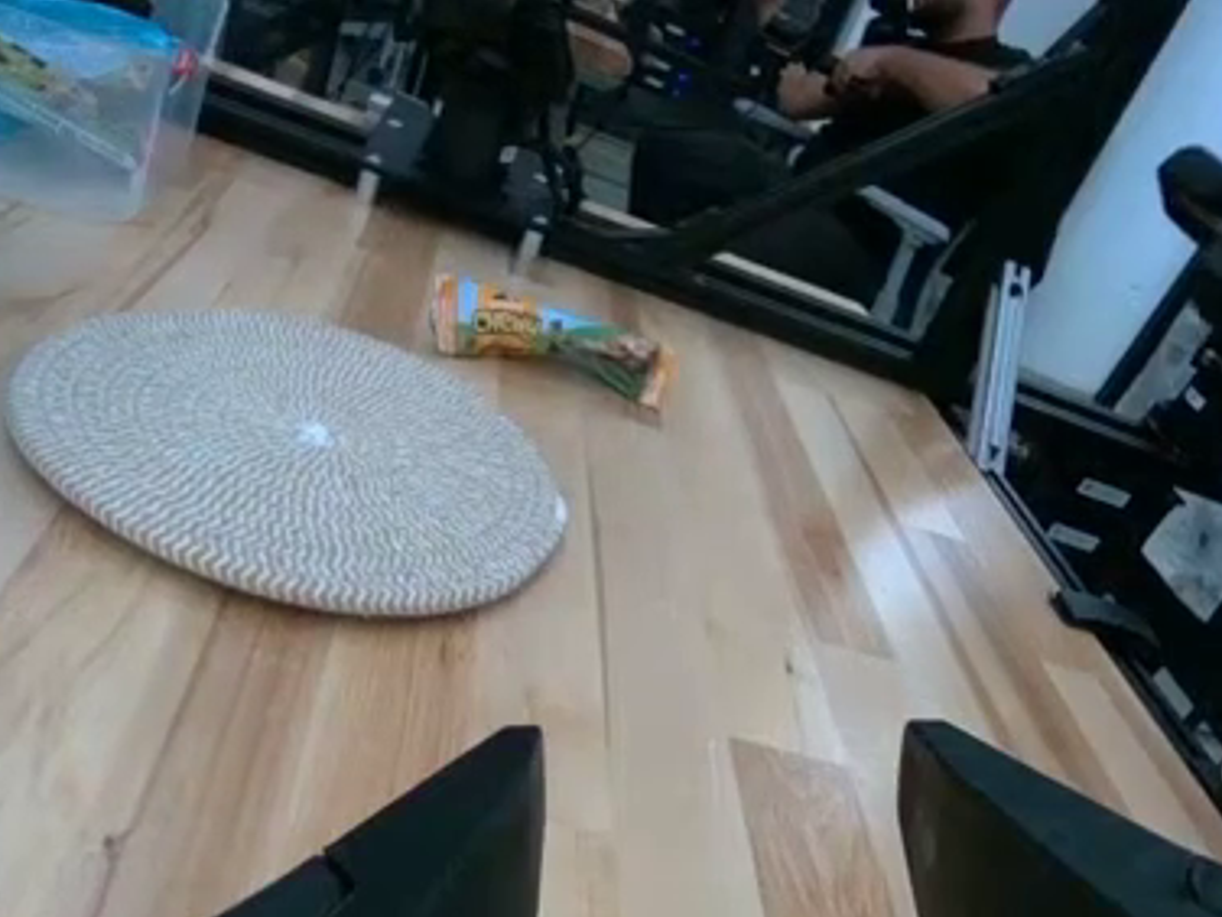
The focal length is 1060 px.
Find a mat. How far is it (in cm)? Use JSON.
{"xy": [290, 453], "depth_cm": 37.3}
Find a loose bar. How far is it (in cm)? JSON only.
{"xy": [534, 330], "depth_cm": 52.5}
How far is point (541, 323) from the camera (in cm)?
52.5
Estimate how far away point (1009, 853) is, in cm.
8.1
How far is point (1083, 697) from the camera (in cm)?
47.7
